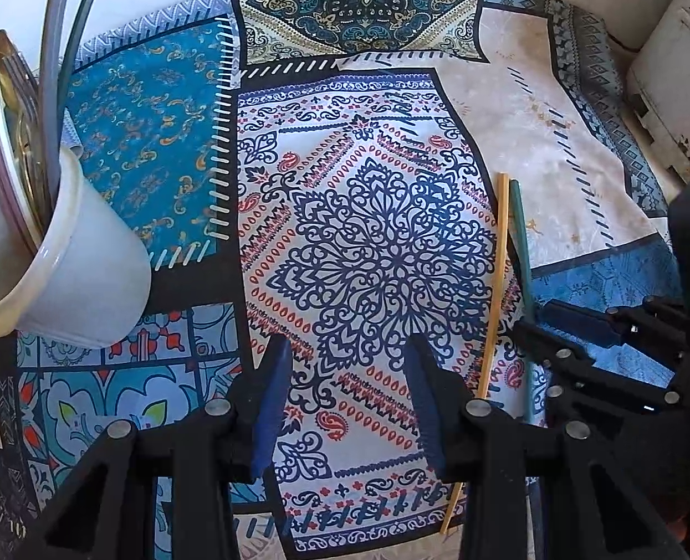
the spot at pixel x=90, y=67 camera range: 22.2 cm
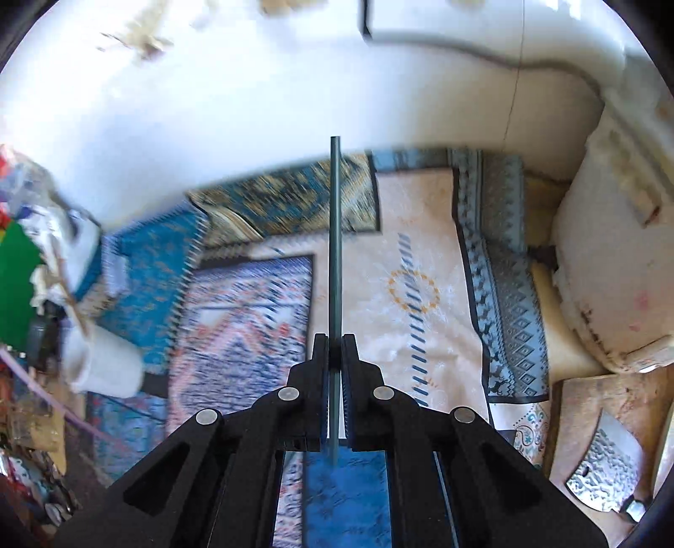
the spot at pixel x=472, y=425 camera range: 5.9 cm
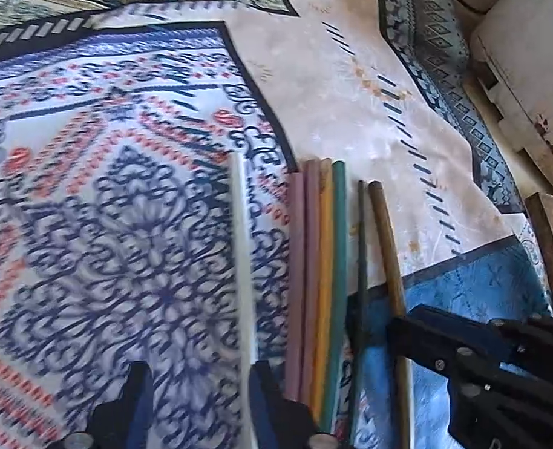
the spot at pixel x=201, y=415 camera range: 12.9 cm
